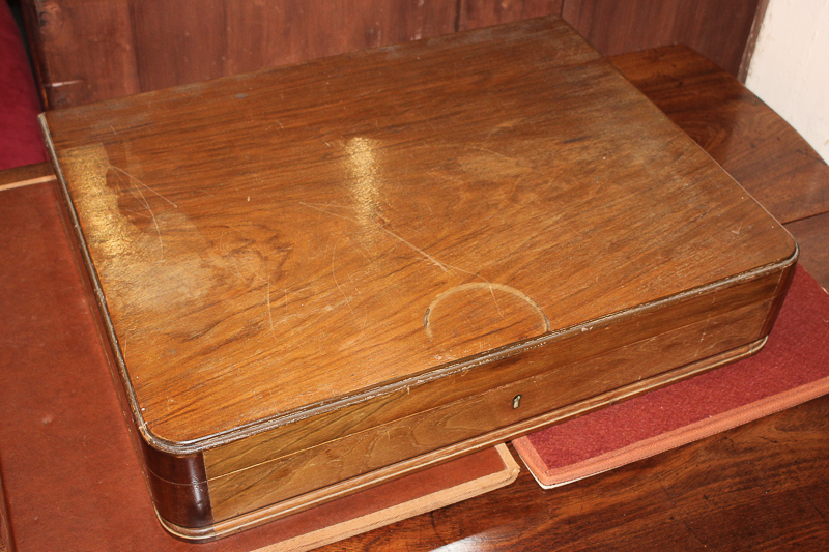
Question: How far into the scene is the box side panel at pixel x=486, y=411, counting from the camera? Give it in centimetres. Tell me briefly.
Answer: Estimated at 91.7 cm.

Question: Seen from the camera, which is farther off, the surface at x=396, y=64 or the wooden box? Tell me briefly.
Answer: That's the surface at x=396, y=64.

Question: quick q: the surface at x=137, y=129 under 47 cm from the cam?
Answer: no

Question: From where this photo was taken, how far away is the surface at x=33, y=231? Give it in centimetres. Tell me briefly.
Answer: Its depth is about 111.8 cm.

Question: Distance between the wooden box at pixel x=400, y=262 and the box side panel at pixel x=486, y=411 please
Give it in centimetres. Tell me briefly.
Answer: Looks like 11.9 cm.

